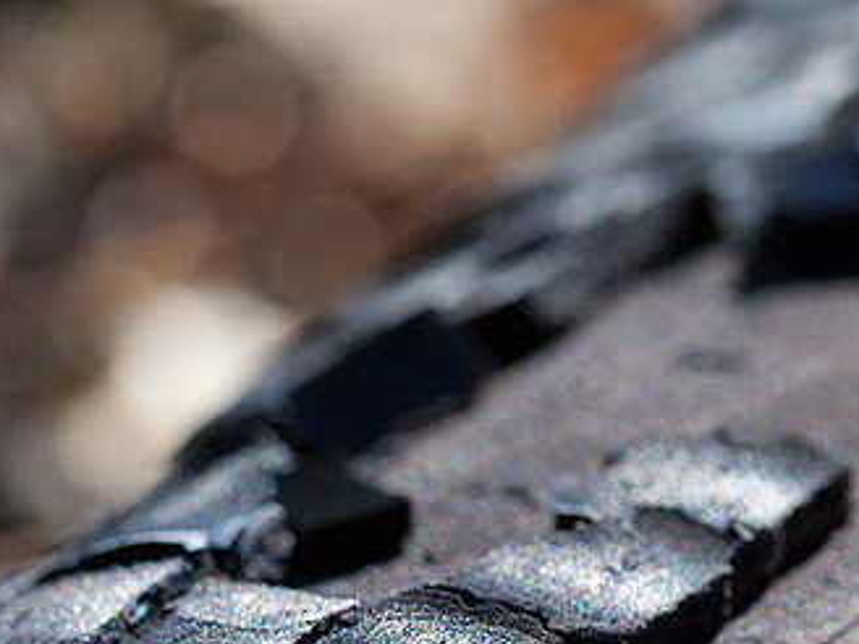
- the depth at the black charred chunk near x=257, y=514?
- about 9.1 inches
